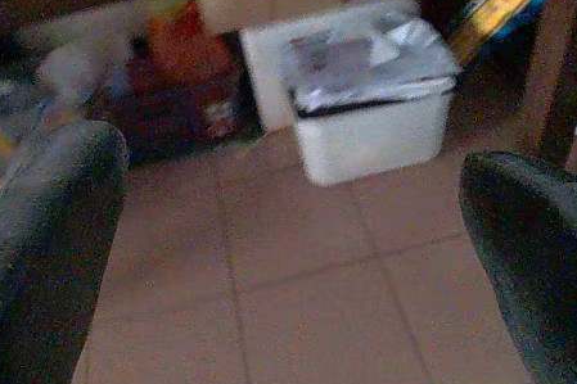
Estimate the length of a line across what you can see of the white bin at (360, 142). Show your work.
True size ≈ 29.3 cm
Endpoints: (301, 152), (443, 129)
Size in the image = sqrt((443 - 301)^2 + (152 - 129)^2) = 144 px
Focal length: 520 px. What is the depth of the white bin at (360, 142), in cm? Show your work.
Distance from the camera = focal length * true size / size in the image = 520 * 29.3 / 144 = 105.8 cm
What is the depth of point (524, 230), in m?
0.081
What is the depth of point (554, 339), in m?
0.073
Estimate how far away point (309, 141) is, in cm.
103.8
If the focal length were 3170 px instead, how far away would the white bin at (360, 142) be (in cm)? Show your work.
Distance from the camera = focal length * true size / size in the image = 3170 * 29.3 / 144 = 645.0 cm
